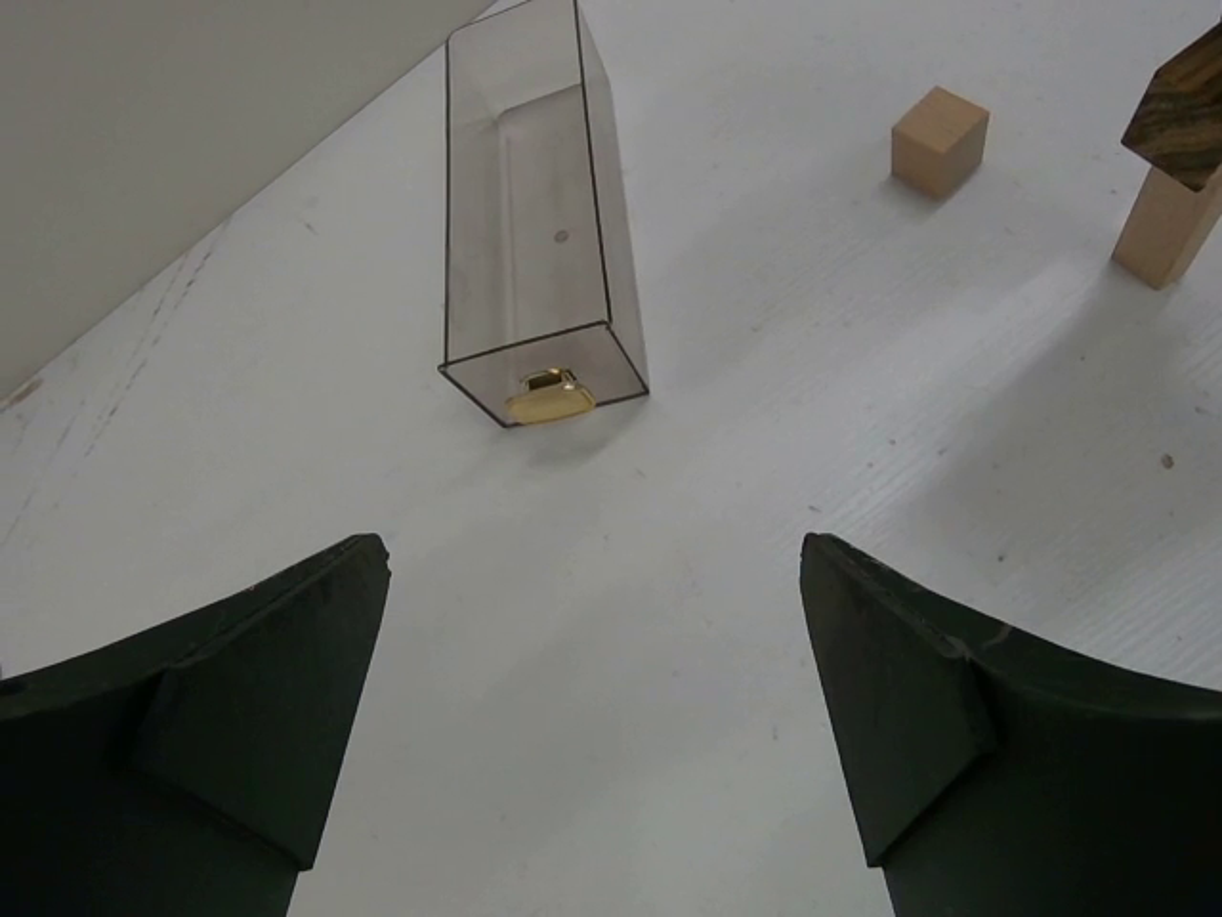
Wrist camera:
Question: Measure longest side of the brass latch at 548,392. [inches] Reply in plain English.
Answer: It measures roughly 1.5 in.

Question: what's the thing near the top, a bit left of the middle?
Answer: a clear plastic box

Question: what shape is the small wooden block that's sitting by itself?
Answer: it's shaped like a cube.

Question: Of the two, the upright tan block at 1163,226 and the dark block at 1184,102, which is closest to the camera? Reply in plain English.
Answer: Should be the dark block.

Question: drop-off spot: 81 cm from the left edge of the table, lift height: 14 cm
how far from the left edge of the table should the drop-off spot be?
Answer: it should be 81 cm from the left edge.

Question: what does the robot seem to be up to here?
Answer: the gripper is open above the table, maybe about to reach for one of the objects.

